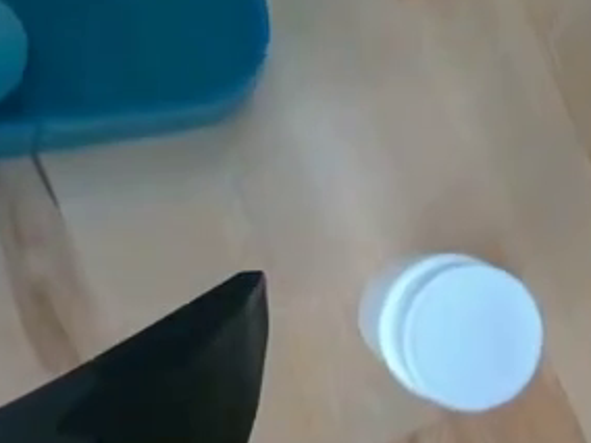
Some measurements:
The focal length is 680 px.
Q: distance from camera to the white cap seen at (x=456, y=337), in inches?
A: about 6.4 inches
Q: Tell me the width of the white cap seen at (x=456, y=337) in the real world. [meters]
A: about 0.041 meters
